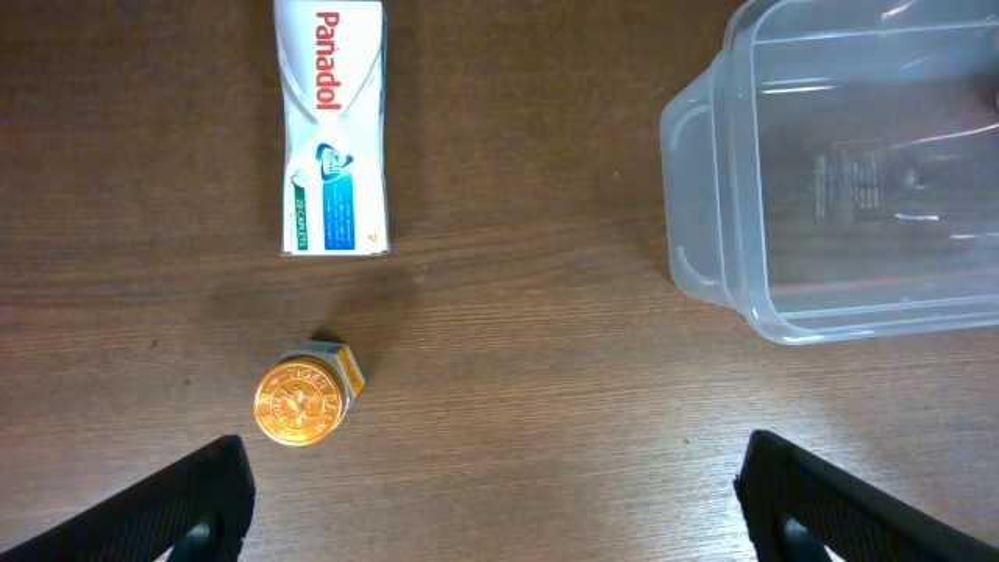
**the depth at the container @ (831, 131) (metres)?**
about 0.292 m

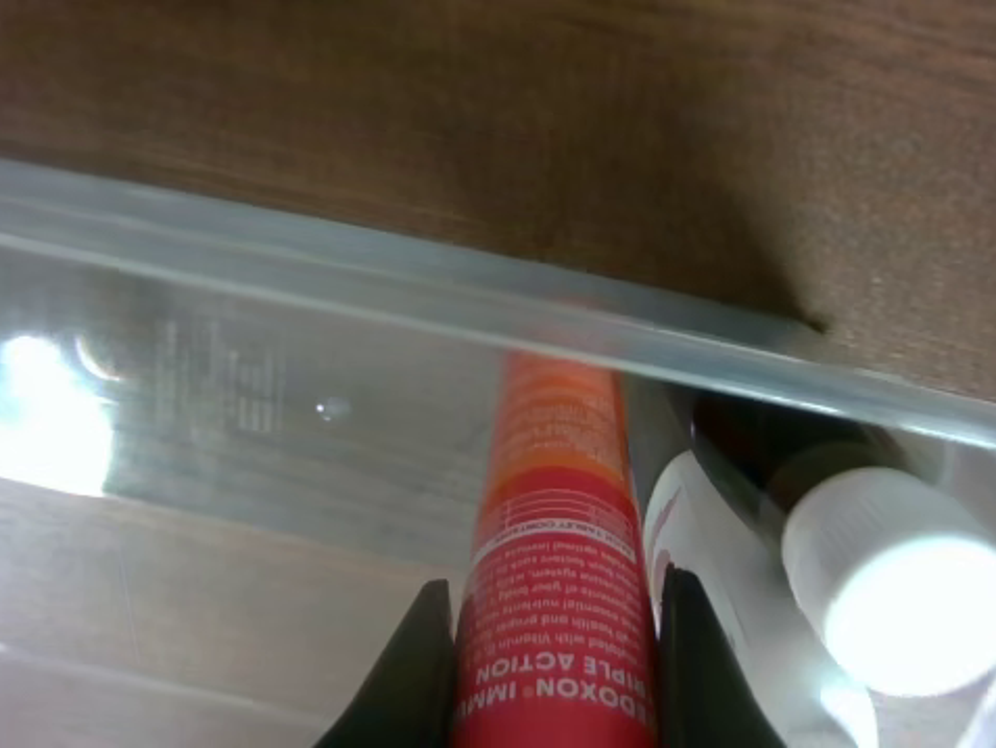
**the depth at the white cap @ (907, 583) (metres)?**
about 0.096 m

